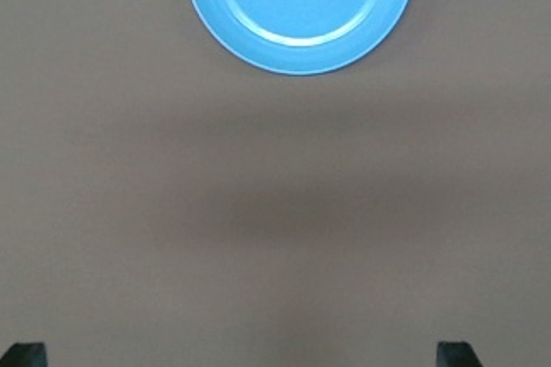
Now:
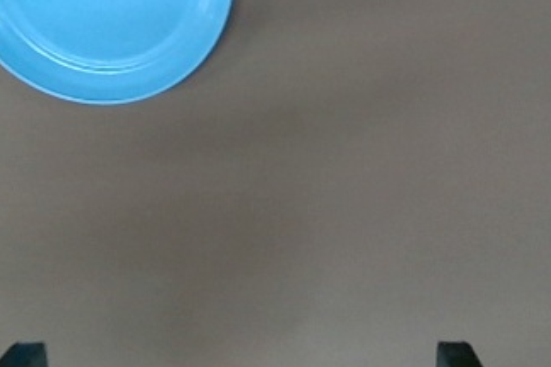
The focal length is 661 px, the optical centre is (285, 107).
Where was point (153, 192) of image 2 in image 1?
[306, 163]
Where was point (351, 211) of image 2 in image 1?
[478, 207]
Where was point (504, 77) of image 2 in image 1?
out of view
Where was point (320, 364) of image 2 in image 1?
[426, 354]
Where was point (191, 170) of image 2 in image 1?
[342, 147]
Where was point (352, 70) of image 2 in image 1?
[500, 76]
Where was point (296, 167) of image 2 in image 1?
[436, 158]
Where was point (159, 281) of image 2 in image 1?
[294, 247]
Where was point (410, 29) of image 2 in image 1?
out of view
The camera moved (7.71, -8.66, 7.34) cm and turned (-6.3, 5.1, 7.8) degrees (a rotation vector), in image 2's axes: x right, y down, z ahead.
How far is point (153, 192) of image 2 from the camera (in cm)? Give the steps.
Match in image 1: (306, 163)
Lens distortion: small
Corrected for the turn = (306, 163) rotated by (6.3, -5.1, -7.8) degrees = (250, 91)
Disparity in y = 91 − 192 = -101 px
Pixels from centre = 91 − 107 = -16 px
Depth = (focal length × move down − pixels from centre × move ahead) ÷ disparity = (661 × (-8.66) − (-16) × 7.34) ÷ (-101) = (-5724.26 − (-117.44)) ÷ (-101) = -5606.82 ÷ (-101) = 55.5 cm
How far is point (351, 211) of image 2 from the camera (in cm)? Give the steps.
Match in image 1: (478, 207)
Lens distortion: small
Corrected for the turn = (478, 207) rotated by (6.3, -5.1, -7.8) degrees = (421, 110)
Disparity in y = 110 − 211 = -101 px
Pixels from centre = 110 − 107 = 3 px
Depth = (focal length × move down − pixels from centre × move ahead) ÷ disparity = (661 × (-8.66) − 3 × 7.34) ÷ (-101) = (-5724.26 − 22.02) ÷ (-101) = -5746.28 ÷ (-101) = 56.9 cm
